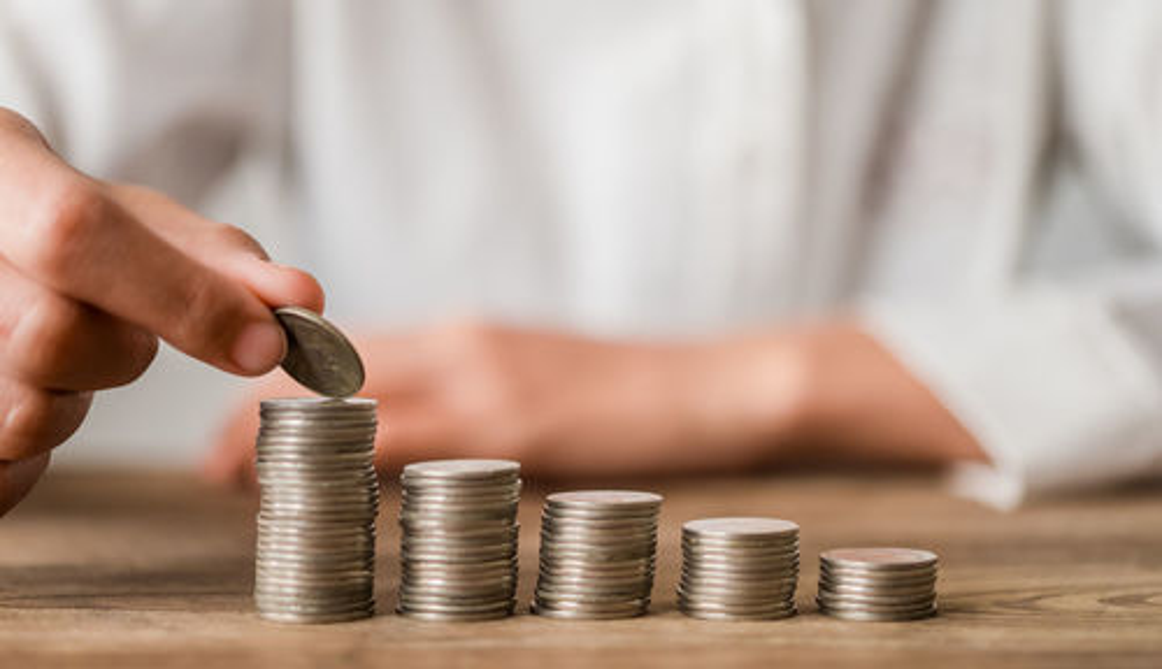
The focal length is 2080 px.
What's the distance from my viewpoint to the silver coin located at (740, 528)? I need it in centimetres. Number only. 43.3
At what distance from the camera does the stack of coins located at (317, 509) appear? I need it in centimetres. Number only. 41.6
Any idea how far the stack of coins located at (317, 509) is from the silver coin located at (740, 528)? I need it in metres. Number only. 0.087
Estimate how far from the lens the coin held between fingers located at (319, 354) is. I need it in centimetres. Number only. 42.5
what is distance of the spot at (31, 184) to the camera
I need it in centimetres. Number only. 41.2
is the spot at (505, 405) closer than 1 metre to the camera Yes.
